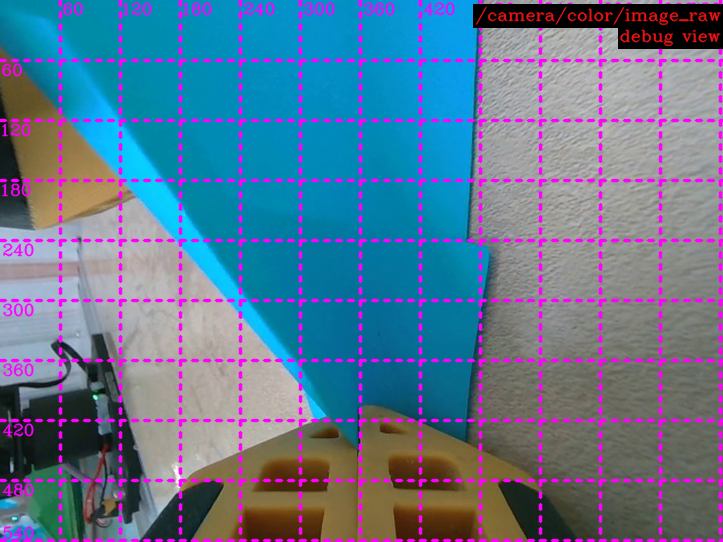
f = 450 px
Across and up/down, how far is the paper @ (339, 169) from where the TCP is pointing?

left by 4 millimetres; up by 53 millimetres

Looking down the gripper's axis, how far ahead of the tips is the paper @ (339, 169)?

6 millimetres

